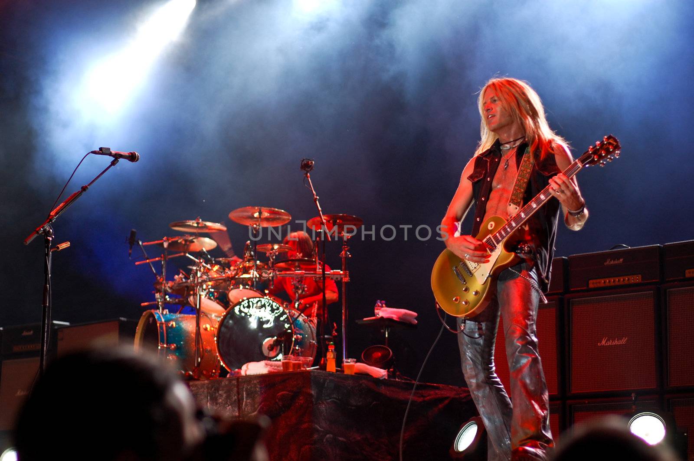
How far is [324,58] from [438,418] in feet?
16.6

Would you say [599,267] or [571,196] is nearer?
[571,196]

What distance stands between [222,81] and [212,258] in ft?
7.92

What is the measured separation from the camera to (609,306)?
4.52m

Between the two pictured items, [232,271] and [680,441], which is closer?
[680,441]

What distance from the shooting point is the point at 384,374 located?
5.19 m

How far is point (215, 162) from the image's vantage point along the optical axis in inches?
339

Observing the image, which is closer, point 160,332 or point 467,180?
point 467,180

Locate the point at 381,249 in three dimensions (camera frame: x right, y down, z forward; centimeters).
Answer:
(39, 21, 804)

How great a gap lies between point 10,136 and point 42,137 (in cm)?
33

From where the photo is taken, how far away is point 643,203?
6445mm

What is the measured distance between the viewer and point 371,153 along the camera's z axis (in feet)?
26.7

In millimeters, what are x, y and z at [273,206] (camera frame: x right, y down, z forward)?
(-891, -292, 8602)

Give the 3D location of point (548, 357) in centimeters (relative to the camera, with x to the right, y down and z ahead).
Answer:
(133, 84, 469)

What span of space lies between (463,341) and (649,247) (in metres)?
1.70

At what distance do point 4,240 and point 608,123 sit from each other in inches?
258

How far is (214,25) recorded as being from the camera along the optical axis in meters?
8.51

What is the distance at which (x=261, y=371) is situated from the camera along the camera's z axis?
507 centimetres

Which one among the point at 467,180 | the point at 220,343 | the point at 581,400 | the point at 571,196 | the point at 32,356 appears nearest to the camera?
the point at 571,196

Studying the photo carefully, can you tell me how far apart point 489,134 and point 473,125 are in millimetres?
3887

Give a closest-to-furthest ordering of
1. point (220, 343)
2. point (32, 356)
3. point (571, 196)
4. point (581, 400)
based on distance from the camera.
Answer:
point (571, 196), point (581, 400), point (220, 343), point (32, 356)

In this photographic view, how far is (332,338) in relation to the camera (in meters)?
6.47

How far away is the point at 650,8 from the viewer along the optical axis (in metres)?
6.59
